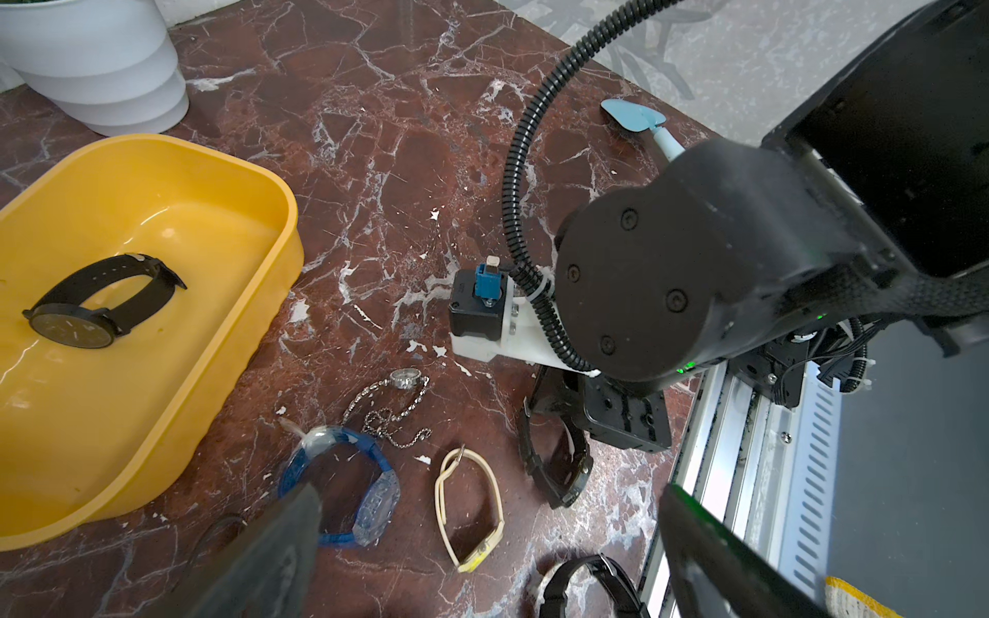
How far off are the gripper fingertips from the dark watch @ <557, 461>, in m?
0.207 m

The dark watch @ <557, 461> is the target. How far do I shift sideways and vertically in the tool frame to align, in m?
right by 0.053 m, down by 0.145 m

